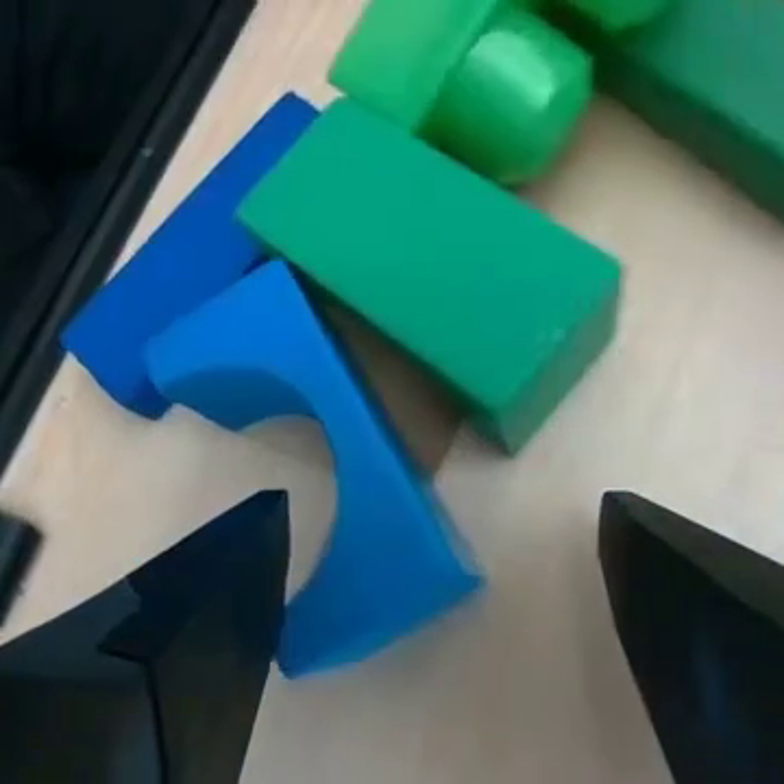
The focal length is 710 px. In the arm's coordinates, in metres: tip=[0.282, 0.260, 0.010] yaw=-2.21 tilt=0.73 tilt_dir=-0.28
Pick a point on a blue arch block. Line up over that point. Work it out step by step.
Blue arch block: pixel (384, 523)
Where the gripper would land: (445, 514)
Offset right in the image ≈ -0.007 m
Offset up in the image ≈ -0.003 m
Image right, in the arm's axes = (cos(yaw), sin(yaw)) = (cos(-2.21), sin(-2.21)) = (-0.597, -0.803)
Image up, in the arm's axes = (-sin(yaw), cos(yaw)) = (0.803, -0.597)
Move = offset right * image right + offset up * image up = -0.007 * (-0.597, -0.803) + (-0.003) * (0.803, -0.597) = (0.002, 0.007) m
New position = tip + move = (0.282, 0.260) + (0.002, 0.007) = (0.284, 0.267) m
Length of the move = sqrt(0.002^2 + 0.007^2) = 0.007 m
Lined up before the move (within 0.02 m)? 0.007 < 0.02, so yes
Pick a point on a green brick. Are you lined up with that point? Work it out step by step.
Green brick: pixel (443, 284)
Where the gripper would land: (445, 514)
Offset right in the image ≈ 0.003 m
Offset up in the image ≈ 0.032 m
Image right, in the arm's axes = (cos(yaw), sin(yaw)) = (cos(-2.21), sin(-2.21)) = (-0.597, -0.803)
Image up, in the arm's axes = (-sin(yaw), cos(yaw)) = (0.803, -0.597)
Move = offset right * image right + offset up * image up = 0.003 * (-0.597, -0.803) + 0.032 * (0.803, -0.597) = (0.024, -0.022) m
New position = tip + move = (0.282, 0.260) + (0.024, -0.022) = (0.306, 0.238) m
Length of the move = sqrt(0.024^2 + (-0.022)^2) = 0.033 m
Lined up (within 0.02 m)? 0.033 >= 0.02, so no
